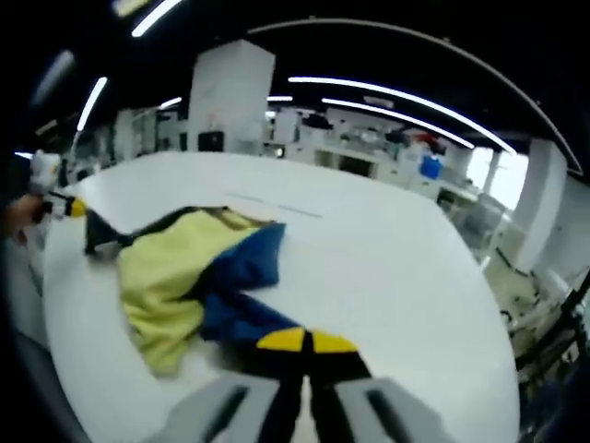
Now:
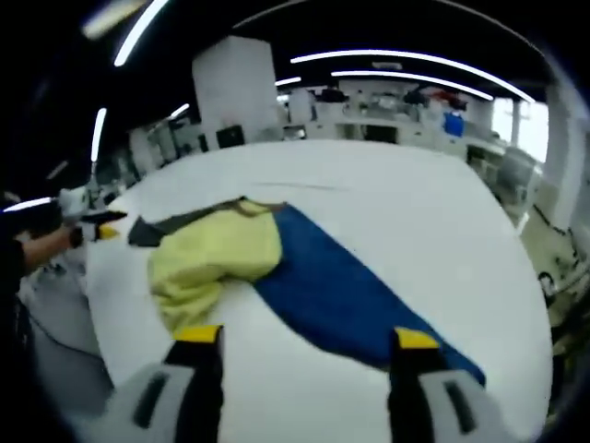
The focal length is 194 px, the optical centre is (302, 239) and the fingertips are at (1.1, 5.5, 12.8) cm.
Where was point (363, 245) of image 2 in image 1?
[333, 272]
